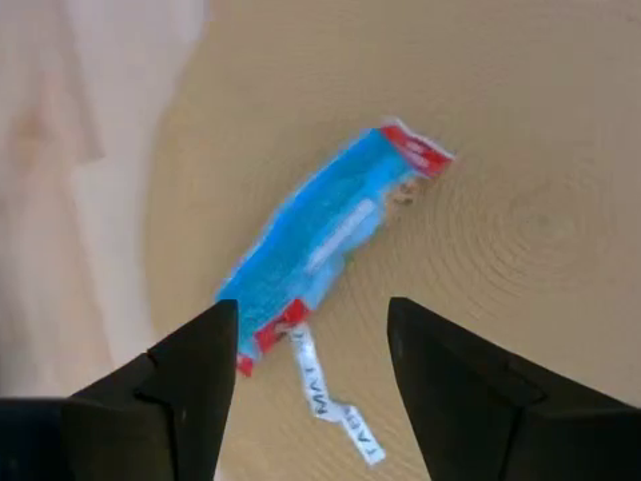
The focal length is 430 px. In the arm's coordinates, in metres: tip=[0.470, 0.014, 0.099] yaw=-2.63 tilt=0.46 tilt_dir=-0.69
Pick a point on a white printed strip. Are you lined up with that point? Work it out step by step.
White printed strip: at (329, 409)
Where the gripper would land: (335, 301)
Gap right in the image ≈ -0.005 m
Gap up in the image ≈ -0.051 m
Image right, in the arm's axes = (cos(yaw), sin(yaw)) = (cos(-2.63), sin(-2.63)) = (-0.872, -0.490)
Image up, in the arm's axes = (-sin(yaw), cos(yaw)) = (0.490, -0.872)
Move = gap right × image right + gap up × image up = -0.005 × (-0.872, -0.490) + (-0.051) × (0.490, -0.872) = (-0.021, 0.047) m
Goal = tip + move = (0.470, 0.014) + (-0.021, 0.047) = (0.449, 0.061) m
Length of the move = √((-0.021)² + 0.047²) = 0.051 m
Lined up (within 0.02 m)? 0.051 ≥ 0.02, so no
